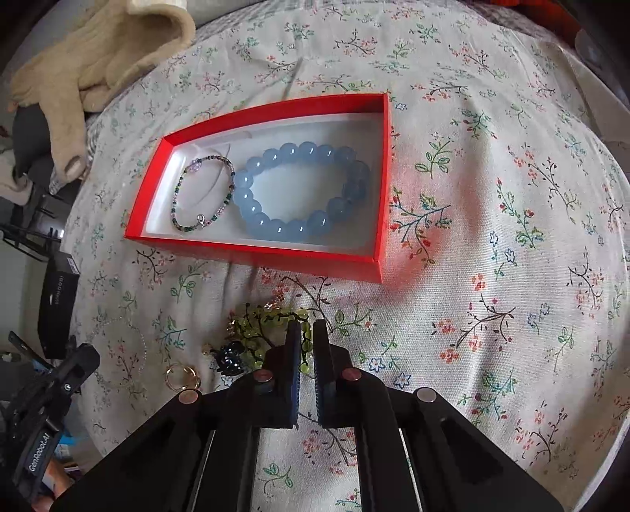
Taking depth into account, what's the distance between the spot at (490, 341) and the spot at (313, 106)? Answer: 173 mm
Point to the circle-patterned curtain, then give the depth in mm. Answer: I don't see the circle-patterned curtain anywhere in the frame.
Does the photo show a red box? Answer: Yes
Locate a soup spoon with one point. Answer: I'd need a view that shows the soup spoon, and this one doesn't.
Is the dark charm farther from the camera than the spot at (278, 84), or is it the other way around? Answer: The spot at (278, 84)
